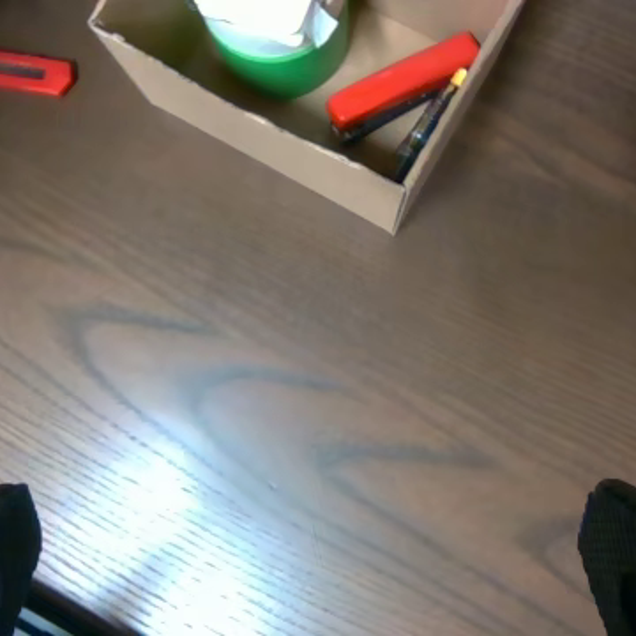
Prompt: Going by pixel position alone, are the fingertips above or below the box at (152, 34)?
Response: Below.

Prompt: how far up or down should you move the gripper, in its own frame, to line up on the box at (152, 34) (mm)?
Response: 83 mm up.

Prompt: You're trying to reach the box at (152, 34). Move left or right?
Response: Left.

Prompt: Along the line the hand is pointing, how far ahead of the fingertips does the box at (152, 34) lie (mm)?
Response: Approximately 314 mm.

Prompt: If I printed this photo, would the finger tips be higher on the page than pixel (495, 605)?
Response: Yes.

